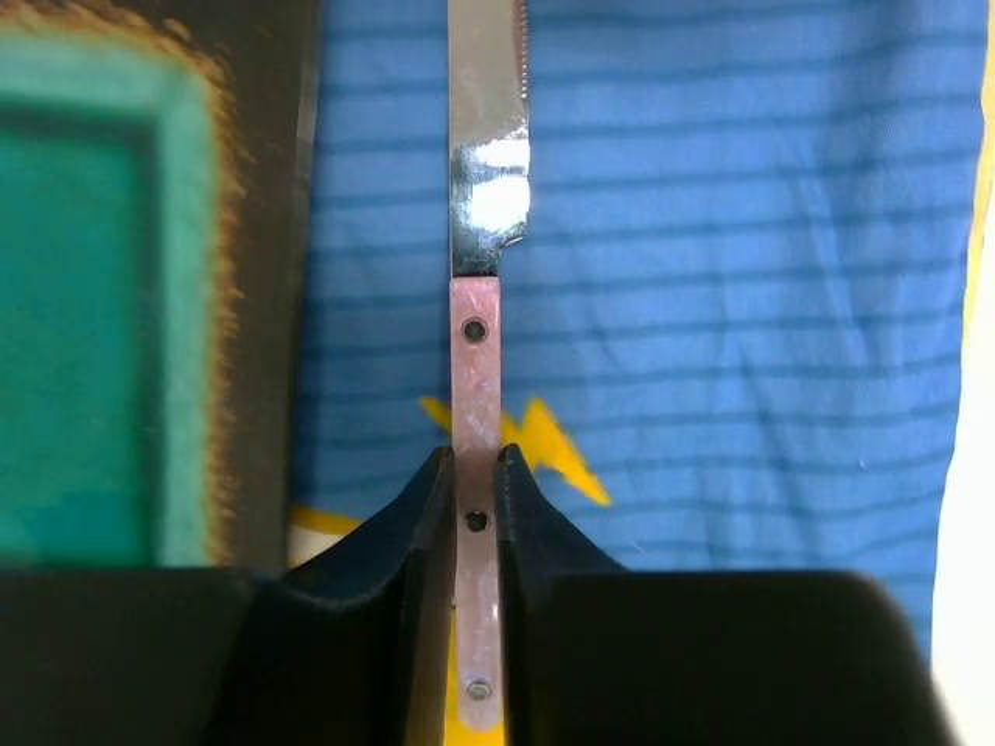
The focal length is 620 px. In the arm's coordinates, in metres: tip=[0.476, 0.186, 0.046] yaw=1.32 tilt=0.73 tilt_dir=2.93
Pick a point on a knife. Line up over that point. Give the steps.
Knife: pixel (488, 30)
Spot straight below the gripper: (479, 456)
Error right in the picture ≈ 0.004 m
Error up in the picture ≈ 0.096 m
Picture right, in the arm's axes = (cos(yaw), sin(yaw)) = (cos(1.32), sin(1.32)) = (0.248, 0.969)
Picture up, in the arm's axes = (-sin(yaw), cos(yaw)) = (-0.969, 0.248)
Move = error right × picture right + error up × picture up = 0.004 × (0.248, 0.969) + 0.096 × (-0.969, 0.248) = (-0.092, 0.028) m
New position = tip + move = (0.476, 0.186) + (-0.092, 0.028) = (0.384, 0.214) m
Length of the move = √((-0.092)² + 0.028²) = 0.096 m
Lined up before the move (within 0.02 m)? 0.096 ≥ 0.02, so no
